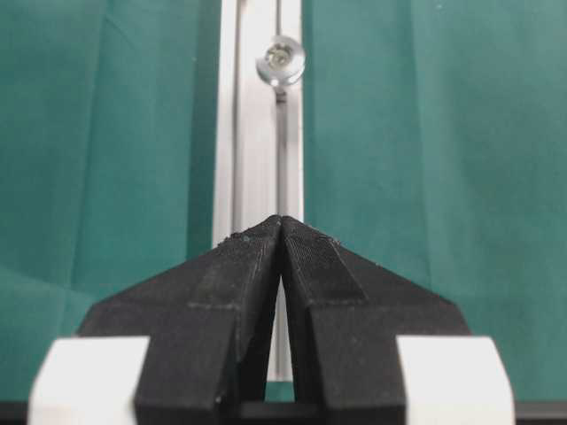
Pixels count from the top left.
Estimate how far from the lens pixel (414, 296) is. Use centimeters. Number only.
6.9
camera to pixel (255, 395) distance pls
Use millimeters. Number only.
89
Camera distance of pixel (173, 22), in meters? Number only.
0.434
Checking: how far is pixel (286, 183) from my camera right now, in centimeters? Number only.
37.6
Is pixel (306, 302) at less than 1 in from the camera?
No.
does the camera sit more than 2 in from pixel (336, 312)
Yes.
